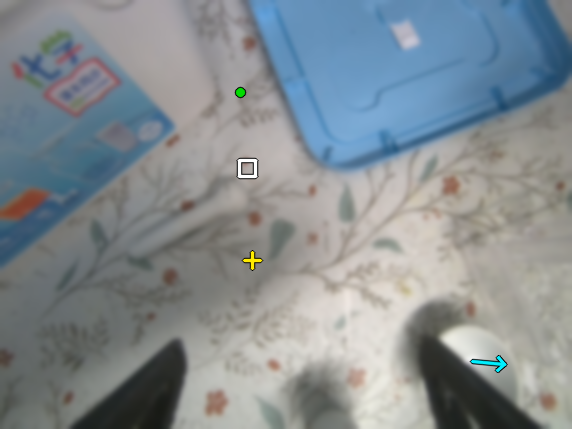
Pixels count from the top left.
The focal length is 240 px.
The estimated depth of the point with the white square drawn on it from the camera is 206 millimeters.
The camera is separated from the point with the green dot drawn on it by 217 millimeters.
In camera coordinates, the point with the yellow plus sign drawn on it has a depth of 195 millimeters.
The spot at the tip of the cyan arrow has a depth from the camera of 154 millimeters.
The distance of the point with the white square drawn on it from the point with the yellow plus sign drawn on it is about 72 millimeters.
